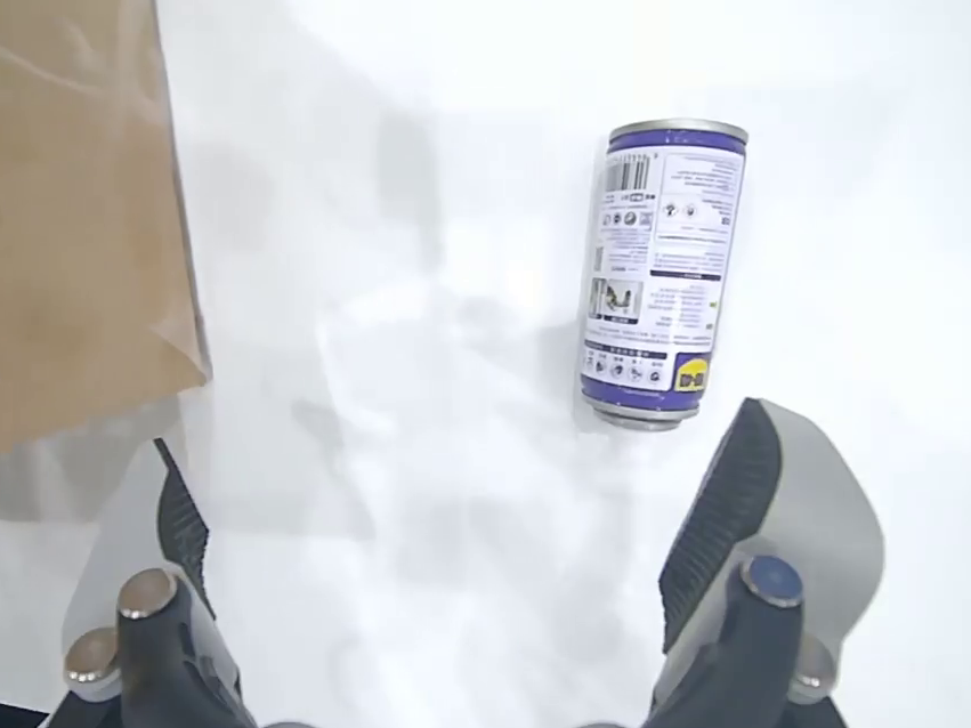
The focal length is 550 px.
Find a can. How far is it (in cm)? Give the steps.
Pixel: (672, 177)
Edge pixels: (630, 427), (682, 119)
Apparent span = √((682 - 630)² + (427 - 119)²) = 312 px
Real span ≈ 10.4 cm
Distance = focal length · real span / apparent span = 550 · 10.4 / 312 = 18.3 cm
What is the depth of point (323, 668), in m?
0.291
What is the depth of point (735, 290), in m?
0.216
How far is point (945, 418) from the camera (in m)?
0.212
